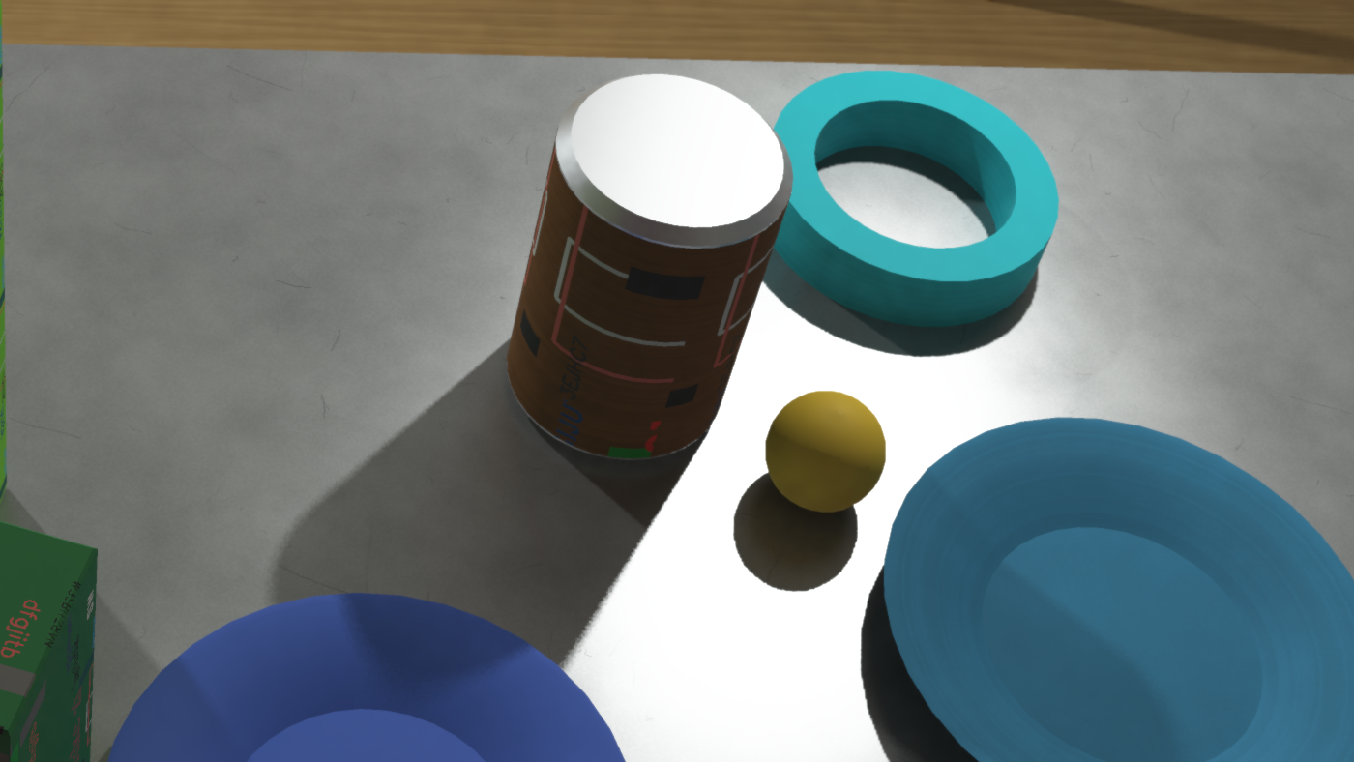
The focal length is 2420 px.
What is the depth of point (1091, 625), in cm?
78.4
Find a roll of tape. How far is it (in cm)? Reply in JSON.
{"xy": [942, 137], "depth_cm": 91.4}
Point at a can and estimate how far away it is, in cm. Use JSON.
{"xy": [645, 264], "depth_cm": 72.1}
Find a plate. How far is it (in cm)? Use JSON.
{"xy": [1118, 602], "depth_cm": 79.3}
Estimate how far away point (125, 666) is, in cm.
70.6
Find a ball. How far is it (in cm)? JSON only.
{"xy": [825, 451], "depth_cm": 76.9}
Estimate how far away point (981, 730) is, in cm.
73.5
